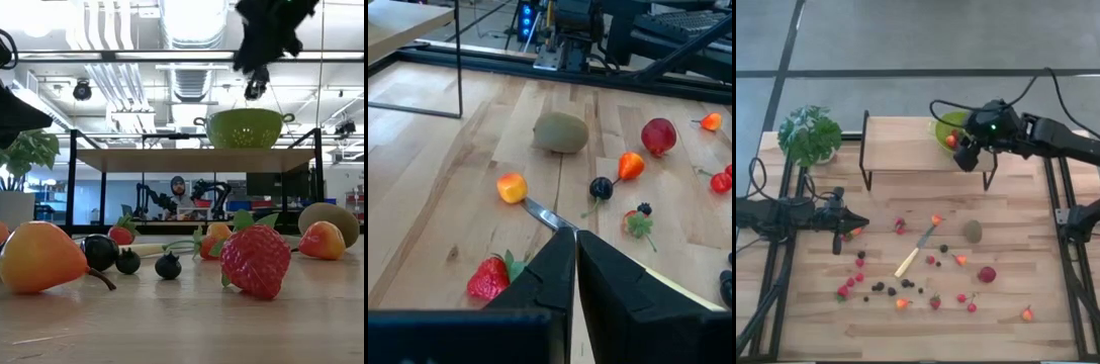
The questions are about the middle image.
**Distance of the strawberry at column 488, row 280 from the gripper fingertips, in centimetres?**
14.7 cm

